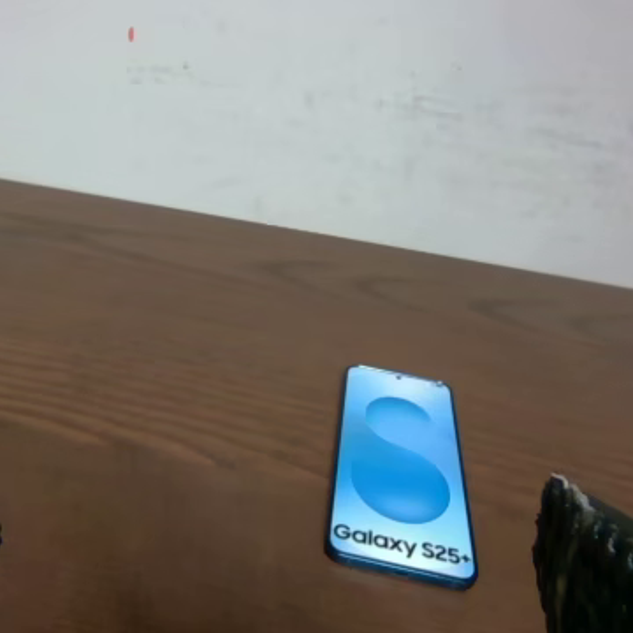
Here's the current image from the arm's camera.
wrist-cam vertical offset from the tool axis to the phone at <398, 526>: down by 15.5cm
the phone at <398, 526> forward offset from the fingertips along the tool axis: 14.7cm
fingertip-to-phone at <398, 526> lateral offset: right by 6.6cm
